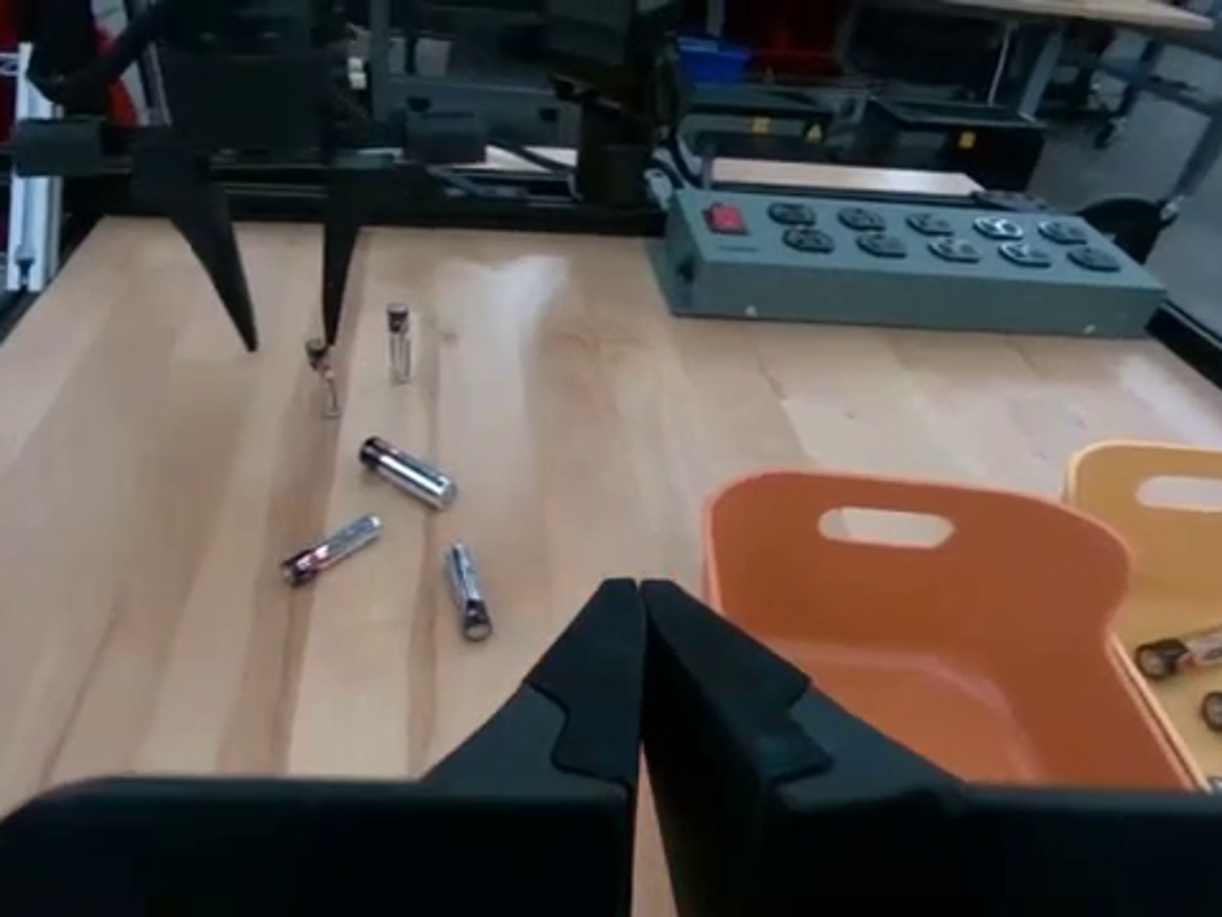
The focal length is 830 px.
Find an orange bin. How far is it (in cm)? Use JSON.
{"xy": [940, 612], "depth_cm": 30.3}
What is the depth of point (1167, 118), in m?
3.884
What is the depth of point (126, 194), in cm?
55.4
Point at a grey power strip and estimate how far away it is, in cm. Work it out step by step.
Location: (765, 255)
Edge pixels: (652, 250), (1148, 277)
Size in the image = √((1148 − 652)² + (277 − 250)²) = 497 px
Real size ≈ 32.6 cm
Depth = focal length × real size ÷ size in the image = 830 × 32.6 ÷ 497 = 54.4 cm
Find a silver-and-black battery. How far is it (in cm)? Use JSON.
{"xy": [459, 559], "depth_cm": 33.2}
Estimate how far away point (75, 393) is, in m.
0.402
